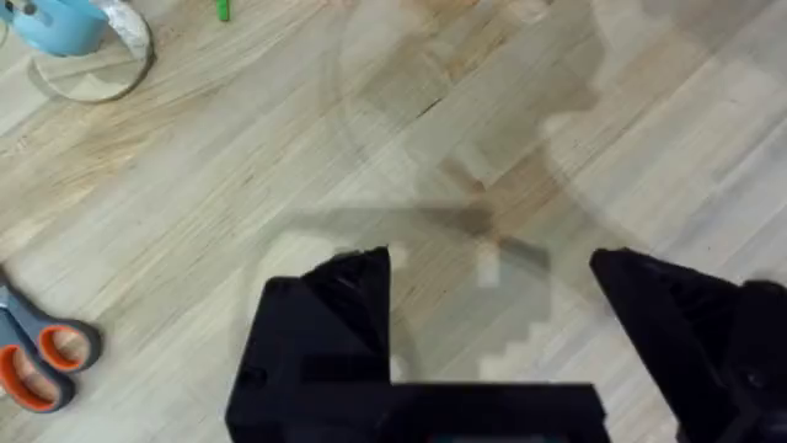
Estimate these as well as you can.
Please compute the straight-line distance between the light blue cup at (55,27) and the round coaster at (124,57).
approximately 10.3 cm

